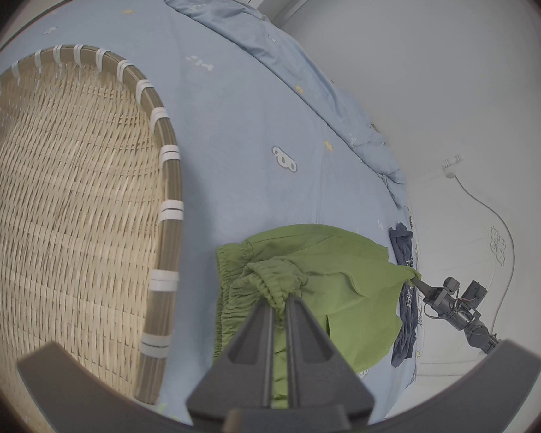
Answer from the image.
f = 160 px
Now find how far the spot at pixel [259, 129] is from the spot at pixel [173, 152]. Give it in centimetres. 19.7
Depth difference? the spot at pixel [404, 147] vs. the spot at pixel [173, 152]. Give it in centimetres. 120.1
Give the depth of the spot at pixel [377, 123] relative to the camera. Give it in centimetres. 124.3
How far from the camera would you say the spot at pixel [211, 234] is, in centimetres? 15.1
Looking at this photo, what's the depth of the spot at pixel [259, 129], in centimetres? 23.7
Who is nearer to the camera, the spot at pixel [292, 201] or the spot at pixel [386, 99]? spot at pixel [292, 201]
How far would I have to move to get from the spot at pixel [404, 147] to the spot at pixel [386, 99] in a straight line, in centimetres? 55.5
